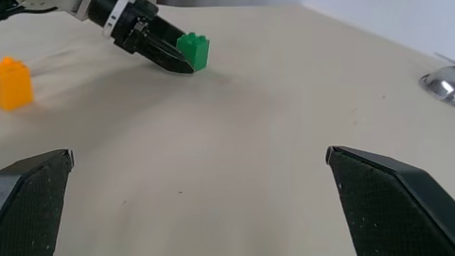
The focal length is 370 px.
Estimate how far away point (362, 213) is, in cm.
8.6
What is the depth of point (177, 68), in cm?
46.4
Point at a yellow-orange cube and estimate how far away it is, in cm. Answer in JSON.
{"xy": [7, 82], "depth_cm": 34.7}
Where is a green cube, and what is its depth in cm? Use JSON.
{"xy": [194, 51], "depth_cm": 46.2}
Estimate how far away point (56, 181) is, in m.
0.09
